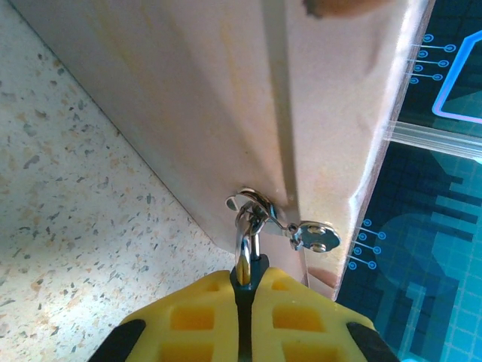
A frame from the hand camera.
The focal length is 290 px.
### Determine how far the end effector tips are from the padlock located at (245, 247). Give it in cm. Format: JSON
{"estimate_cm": 2.0}

